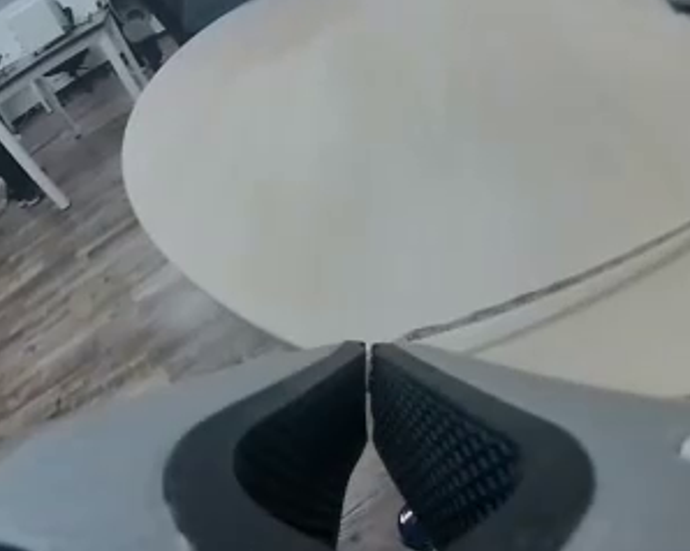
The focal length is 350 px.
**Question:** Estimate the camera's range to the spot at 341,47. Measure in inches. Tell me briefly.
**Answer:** The estimated depth of the spot at 341,47 from the camera is 11.5 in.

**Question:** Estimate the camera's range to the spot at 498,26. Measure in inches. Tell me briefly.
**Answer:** The estimated depth of the spot at 498,26 from the camera is 9.5 in.

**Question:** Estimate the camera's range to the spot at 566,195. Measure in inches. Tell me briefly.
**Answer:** The estimated depth of the spot at 566,195 from the camera is 5.6 in.

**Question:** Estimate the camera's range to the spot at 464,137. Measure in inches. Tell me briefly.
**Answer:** The estimated depth of the spot at 464,137 from the camera is 7.1 in.

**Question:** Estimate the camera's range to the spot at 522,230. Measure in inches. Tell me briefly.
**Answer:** The estimated depth of the spot at 522,230 from the camera is 5.5 in.

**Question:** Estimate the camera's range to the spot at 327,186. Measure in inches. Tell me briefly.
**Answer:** The estimated depth of the spot at 327,186 from the camera is 7.4 in.

